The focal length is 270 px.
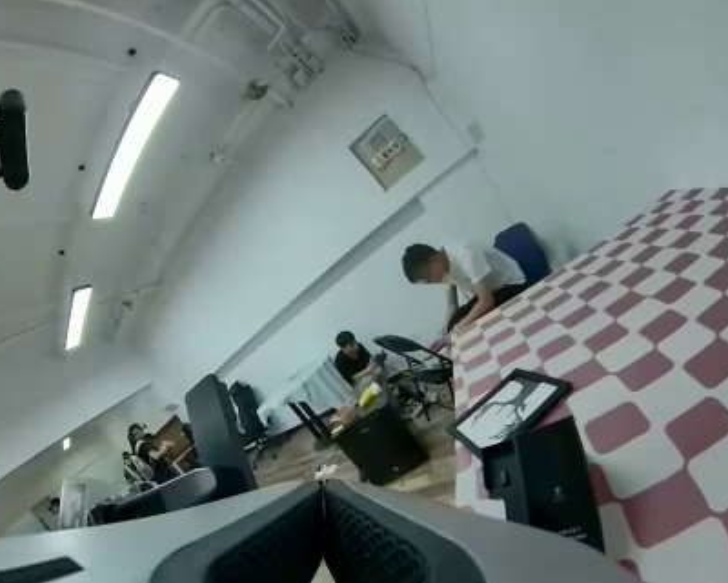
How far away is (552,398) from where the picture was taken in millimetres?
398

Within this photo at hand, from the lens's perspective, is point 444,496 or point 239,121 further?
point 239,121

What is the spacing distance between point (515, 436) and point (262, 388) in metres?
3.799

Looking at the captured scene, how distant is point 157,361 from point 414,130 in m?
4.981

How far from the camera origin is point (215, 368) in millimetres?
3549

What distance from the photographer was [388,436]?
150.3 centimetres

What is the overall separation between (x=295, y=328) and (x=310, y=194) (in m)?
1.510

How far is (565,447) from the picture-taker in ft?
0.757

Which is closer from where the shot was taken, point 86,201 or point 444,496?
point 444,496

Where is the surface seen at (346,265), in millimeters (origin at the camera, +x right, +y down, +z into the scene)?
(-174, -275, 2868)

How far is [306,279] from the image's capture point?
293.3cm

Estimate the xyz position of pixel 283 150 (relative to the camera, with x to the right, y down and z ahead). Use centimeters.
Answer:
(-77.9, -146.1, 266.6)

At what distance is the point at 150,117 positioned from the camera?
4.480 feet

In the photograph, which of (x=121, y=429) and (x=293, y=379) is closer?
(x=293, y=379)

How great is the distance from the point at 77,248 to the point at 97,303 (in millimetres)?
983

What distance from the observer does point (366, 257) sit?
9.200ft

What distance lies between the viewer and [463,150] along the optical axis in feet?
7.523

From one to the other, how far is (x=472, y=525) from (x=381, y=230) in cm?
273.2

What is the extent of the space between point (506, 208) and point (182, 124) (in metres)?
2.947

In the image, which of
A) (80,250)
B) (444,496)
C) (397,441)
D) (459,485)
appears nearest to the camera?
(459,485)

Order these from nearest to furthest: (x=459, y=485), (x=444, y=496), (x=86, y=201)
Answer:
(x=459, y=485)
(x=444, y=496)
(x=86, y=201)

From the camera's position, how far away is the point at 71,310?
75.72 inches

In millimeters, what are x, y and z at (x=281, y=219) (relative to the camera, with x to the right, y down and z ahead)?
(-851, -776, 2836)
